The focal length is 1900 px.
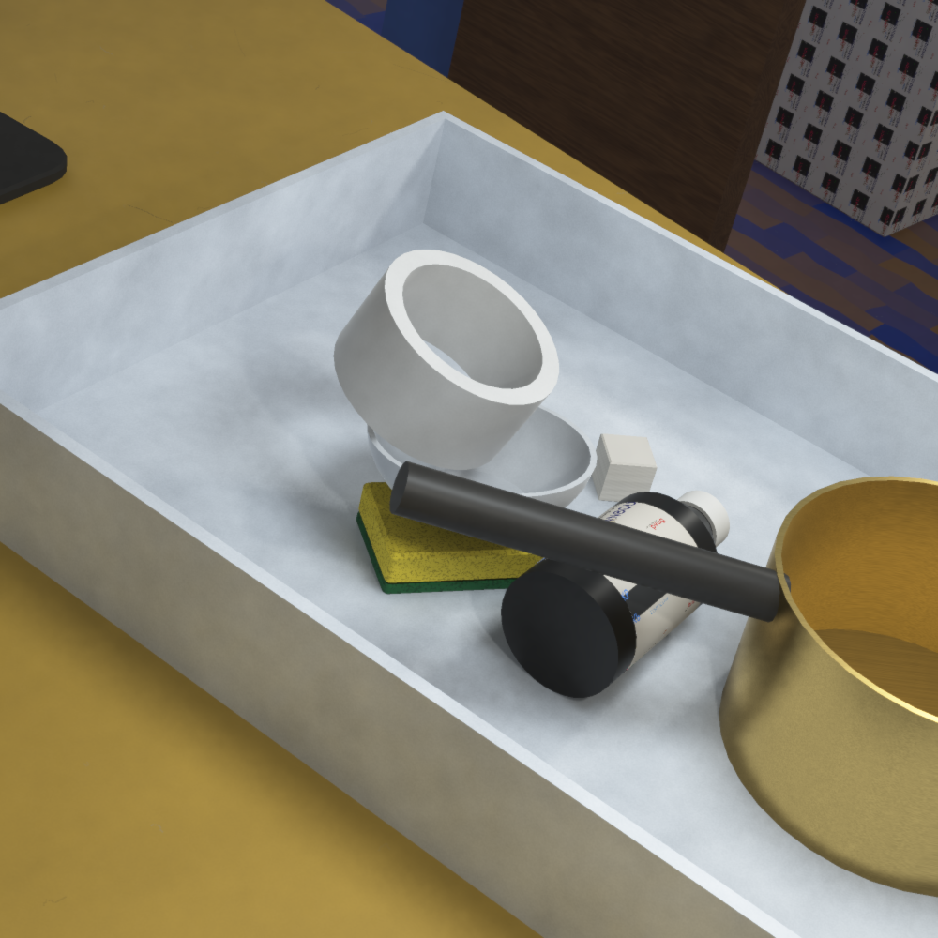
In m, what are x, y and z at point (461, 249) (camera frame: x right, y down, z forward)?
(-0.004, -0.133, 1.150)

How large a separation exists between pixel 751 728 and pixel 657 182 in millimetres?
1675

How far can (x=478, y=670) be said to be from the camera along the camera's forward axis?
85.7cm

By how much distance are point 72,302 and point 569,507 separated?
267mm

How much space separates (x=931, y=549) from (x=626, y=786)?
0.648 feet

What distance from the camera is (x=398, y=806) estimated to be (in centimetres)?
76.9

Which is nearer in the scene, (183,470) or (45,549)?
(45,549)

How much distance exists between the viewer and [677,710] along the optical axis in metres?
0.863

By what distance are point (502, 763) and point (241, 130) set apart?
0.617m

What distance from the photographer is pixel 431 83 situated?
1.328 meters

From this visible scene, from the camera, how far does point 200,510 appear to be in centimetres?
90.7

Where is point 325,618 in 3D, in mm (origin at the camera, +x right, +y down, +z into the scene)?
(-57, 60, 756)

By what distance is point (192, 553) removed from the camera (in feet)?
2.574

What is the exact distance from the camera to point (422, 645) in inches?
33.96

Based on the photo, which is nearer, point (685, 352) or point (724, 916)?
point (724, 916)

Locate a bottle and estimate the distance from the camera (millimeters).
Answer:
(599, 612), 819 millimeters

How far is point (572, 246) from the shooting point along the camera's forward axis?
43.47 inches
